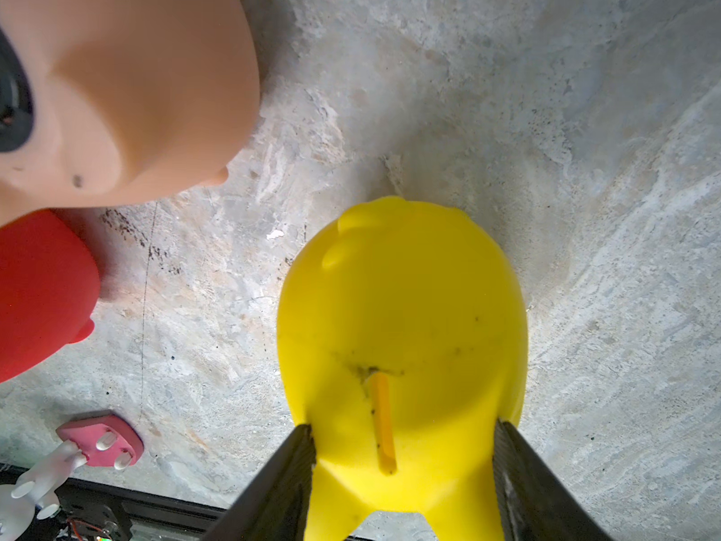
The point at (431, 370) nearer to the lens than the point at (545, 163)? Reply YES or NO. YES
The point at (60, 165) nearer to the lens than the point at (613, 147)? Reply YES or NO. YES
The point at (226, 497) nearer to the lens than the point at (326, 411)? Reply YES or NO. NO
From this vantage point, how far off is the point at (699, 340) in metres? 0.147 m
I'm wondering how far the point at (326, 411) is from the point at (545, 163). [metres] 0.139 m
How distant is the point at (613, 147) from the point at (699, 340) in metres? 0.117 m
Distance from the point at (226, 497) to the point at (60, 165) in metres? 0.333 m
